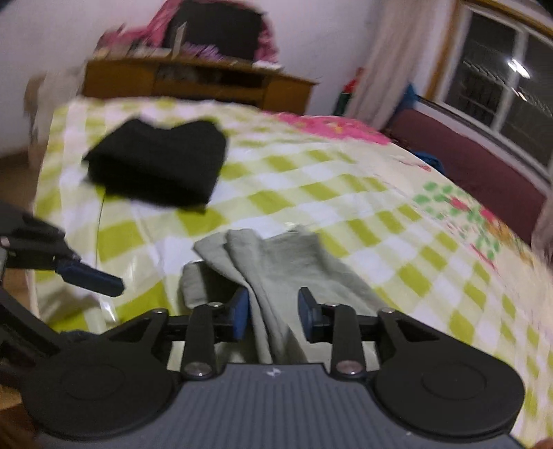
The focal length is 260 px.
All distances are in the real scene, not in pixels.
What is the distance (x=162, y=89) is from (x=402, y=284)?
1.266 meters

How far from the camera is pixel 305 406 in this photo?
0.146 feet

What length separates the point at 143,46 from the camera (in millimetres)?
993

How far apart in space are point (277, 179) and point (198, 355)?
15.57 inches

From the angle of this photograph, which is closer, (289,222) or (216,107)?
(289,222)

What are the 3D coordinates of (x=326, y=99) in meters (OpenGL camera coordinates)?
(0.521, 1.318, -2.272)

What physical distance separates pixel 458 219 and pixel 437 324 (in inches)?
19.59

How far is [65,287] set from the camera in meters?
0.177

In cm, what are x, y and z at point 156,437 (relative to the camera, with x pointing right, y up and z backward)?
(-2.2, -3.8, -3.2)

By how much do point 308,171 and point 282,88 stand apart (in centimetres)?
117.6

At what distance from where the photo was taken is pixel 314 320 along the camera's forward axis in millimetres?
91

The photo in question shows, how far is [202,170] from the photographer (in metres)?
0.351

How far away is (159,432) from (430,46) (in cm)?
286.0

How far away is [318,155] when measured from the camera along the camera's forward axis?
54.8 centimetres

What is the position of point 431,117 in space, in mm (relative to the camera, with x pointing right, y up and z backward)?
(1426, 1040, -1844)

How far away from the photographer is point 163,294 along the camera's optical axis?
8.16 inches

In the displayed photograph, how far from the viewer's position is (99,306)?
180 mm

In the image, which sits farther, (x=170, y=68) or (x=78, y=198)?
(x=170, y=68)

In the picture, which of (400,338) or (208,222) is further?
(208,222)

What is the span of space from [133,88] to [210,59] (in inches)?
17.68

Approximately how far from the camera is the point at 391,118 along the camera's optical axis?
205.7 centimetres

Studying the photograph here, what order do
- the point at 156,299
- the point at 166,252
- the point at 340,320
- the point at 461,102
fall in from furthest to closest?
the point at 461,102
the point at 166,252
the point at 156,299
the point at 340,320

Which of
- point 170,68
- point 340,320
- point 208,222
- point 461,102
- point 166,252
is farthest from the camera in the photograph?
point 461,102
